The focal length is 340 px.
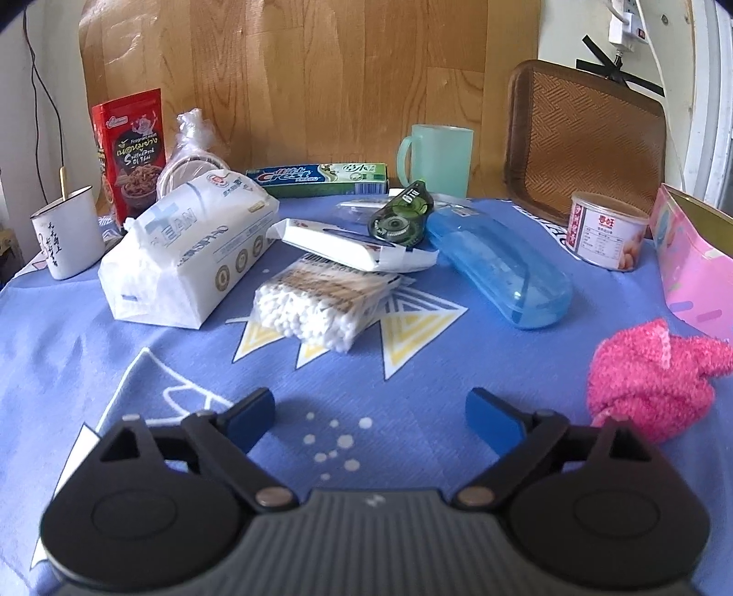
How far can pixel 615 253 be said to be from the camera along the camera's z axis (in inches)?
10.05

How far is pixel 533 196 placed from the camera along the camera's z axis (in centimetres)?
45.9

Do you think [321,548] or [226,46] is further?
[226,46]

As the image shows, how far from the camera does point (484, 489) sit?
0.200 feet

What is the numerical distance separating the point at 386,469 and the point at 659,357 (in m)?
0.13

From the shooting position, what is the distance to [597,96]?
0.38m

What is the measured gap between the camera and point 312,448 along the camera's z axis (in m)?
0.14

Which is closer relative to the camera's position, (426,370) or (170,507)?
(170,507)

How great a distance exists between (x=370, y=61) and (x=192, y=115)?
0.849ft

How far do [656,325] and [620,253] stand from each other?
0.17 metres

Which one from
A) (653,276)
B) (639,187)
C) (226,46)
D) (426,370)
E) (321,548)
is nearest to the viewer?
(321,548)

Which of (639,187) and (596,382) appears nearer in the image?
(596,382)

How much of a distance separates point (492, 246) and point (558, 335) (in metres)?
0.08

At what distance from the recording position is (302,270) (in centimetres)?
20.6

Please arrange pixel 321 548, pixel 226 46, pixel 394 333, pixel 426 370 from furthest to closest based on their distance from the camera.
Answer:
pixel 226 46
pixel 394 333
pixel 426 370
pixel 321 548

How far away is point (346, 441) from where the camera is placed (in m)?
0.14

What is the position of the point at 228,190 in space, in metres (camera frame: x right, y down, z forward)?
(-0.117, -0.099, 0.241)

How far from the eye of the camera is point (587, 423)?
139mm

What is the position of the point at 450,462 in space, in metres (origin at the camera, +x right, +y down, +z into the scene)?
(0.031, 0.061, 0.130)

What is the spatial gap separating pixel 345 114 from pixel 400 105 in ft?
0.27

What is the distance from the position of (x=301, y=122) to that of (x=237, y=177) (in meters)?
0.24

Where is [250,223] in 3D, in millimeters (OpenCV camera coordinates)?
(-96, -70, 243)

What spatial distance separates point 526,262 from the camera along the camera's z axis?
0.705ft
